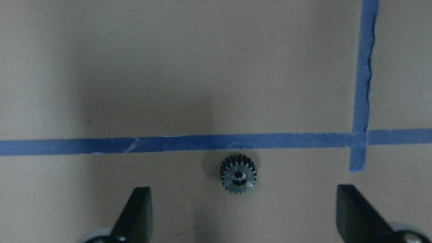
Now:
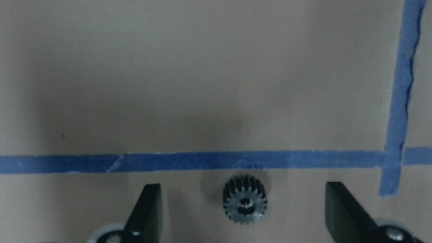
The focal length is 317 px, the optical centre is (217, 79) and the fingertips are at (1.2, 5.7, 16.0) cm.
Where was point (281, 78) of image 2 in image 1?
[266, 73]
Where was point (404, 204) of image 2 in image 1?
[371, 178]
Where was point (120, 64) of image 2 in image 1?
[136, 63]
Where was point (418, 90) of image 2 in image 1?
[376, 83]
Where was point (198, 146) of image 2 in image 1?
[200, 130]
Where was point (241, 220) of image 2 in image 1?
[235, 190]
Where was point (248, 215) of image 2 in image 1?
[241, 186]
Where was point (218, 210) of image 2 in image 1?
[216, 181]
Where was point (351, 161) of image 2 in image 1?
[325, 141]
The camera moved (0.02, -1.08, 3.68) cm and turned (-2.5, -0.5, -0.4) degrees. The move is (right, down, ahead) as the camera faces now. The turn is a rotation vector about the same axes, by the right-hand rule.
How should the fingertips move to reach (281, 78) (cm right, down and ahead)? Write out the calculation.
In image 1: (266, 73)
Lens distortion: small
Corrected for the turn = (266, 73) rotated by (2.5, 0.5, 0.4) degrees = (269, 59)
Disparity in y = 59 − 78 = -19 px
Pixels from centre = 59 − 79 = -20 px
Depth = (focal length × move down − pixels from centre × move ahead) ÷ disparity = (317 × (-1.08) − (-20) × 3.68) ÷ (-19) = (-342.36 − (-73.6)) ÷ (-19) = -268.76 ÷ (-19) = 14.1 cm
Right of the camera = (x − centre x) × depth ÷ focal length = (281 − 217) × 14.1 ÷ 317 = 2.8 cm
Down from the camera = (y − centre y) × depth ÷ focal length = (78 − 79) × 14.1 ÷ 317 = 0.0 cm
Offset = (right, down, depth) − fingertips = (2.8, 0.0, 14.1) − (1.2, 5.7, 16.0) = (1.6, -5.7, -1.9) cm
Is that point where the fingertips would close? no
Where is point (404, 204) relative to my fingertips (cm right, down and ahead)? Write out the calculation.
In image 1: (371, 178)
Lens distortion: small
Corrected for the turn = (371, 178) rotated by (2.5, 0.5, 0.4) degrees = (372, 164)
Disparity in y = 164 − 204 = -40 px
Pixels from centre = 164 − 79 = 85 px
Depth = (focal length × move down − pixels from centre × move ahead) ÷ disparity = (317 × (-1.08) − 85 × 3.68) ÷ (-40) = (-342.36 − 312.8) ÷ (-40) = -655.16 ÷ (-40) = 16.4 cm
Right of the camera = (x − centre x) × depth ÷ focal length = (404 − 217) × 16.4 ÷ 317 = 9.7 cm
Down from the camera = (y − centre y) × depth ÷ focal length = (204 − 79) × 16.4 ÷ 317 = 6.5 cm
Offset = (right, down, depth) − fingertips = (9.7, 6.5, 16.4) − (1.2, 5.7, 16.0) = (8.5, 0.8, 0.4) cm
Is that point where the fingertips would close? no
